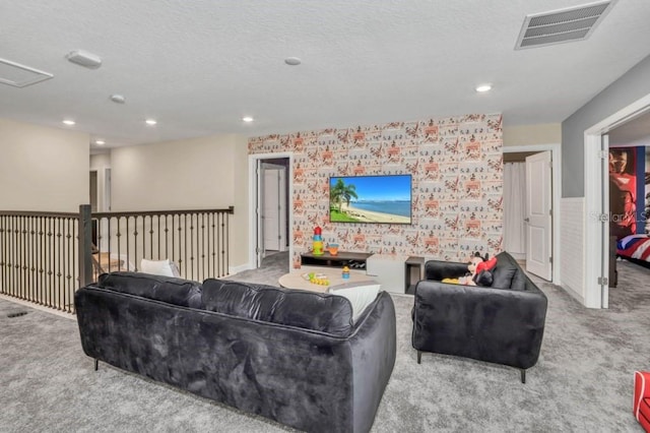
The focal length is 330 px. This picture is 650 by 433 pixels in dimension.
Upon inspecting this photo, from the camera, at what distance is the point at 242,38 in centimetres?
236

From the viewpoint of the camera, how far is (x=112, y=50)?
8.29ft

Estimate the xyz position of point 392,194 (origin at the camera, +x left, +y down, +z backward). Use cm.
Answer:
(-99, -32, -486)

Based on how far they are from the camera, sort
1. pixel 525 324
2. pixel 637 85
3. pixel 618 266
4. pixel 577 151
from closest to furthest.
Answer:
pixel 525 324 → pixel 637 85 → pixel 577 151 → pixel 618 266

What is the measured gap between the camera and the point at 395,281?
4.40 metres

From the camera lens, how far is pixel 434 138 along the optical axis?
15.2 ft

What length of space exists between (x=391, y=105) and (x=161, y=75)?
2.48 meters

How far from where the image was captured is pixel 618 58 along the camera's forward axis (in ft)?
8.90

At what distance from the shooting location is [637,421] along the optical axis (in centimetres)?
183

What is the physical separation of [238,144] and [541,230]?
5.09m

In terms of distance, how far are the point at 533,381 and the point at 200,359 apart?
2164mm

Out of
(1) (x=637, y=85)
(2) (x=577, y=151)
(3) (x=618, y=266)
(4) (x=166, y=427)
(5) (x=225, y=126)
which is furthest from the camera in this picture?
(3) (x=618, y=266)

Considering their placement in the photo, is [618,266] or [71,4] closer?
[71,4]

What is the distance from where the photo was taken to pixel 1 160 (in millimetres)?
4590

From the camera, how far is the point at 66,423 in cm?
181

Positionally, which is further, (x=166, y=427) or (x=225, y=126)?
(x=225, y=126)

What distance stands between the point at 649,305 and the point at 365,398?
431 cm

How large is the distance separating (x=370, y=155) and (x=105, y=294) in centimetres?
386

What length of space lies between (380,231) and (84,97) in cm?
404

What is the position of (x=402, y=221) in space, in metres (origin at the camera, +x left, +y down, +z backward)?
(-1.13, 0.07, -4.82)

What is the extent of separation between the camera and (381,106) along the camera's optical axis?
400 centimetres

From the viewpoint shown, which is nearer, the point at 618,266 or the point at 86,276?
the point at 86,276

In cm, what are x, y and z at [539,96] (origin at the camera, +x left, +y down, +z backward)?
(-236, -132, -363)
